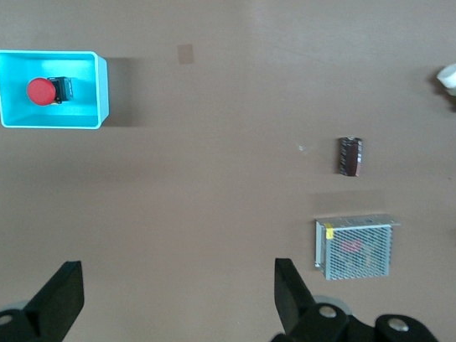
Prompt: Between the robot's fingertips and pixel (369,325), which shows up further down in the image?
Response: Pixel (369,325).

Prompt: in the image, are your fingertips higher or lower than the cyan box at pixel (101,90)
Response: Lower.

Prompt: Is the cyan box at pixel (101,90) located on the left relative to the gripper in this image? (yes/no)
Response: Yes.

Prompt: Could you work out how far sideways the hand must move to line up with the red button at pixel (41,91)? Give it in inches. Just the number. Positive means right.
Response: -8.3

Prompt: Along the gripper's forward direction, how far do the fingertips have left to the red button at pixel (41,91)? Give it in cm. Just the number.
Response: 29.3

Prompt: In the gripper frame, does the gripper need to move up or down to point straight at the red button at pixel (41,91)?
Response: up

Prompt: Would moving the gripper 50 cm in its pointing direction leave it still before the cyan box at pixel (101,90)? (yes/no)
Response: No.

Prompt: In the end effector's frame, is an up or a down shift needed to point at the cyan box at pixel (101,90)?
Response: up

